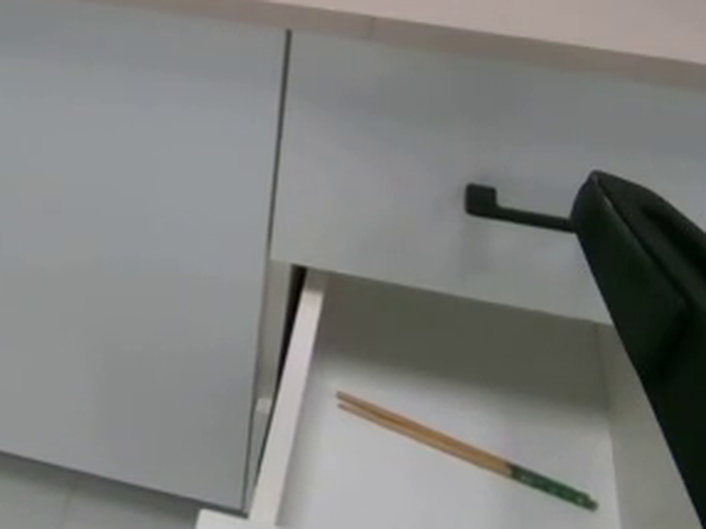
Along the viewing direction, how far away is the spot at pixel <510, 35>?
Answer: 0.496 m.
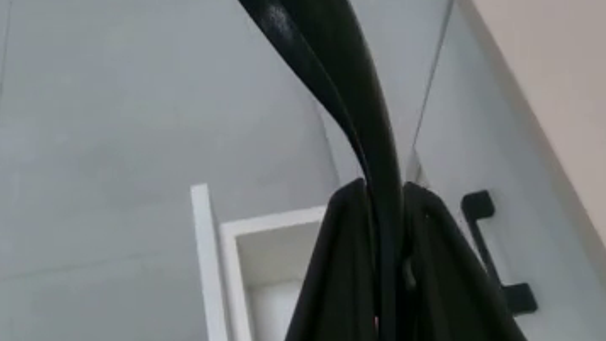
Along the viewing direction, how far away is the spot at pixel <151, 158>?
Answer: 1.270 m.
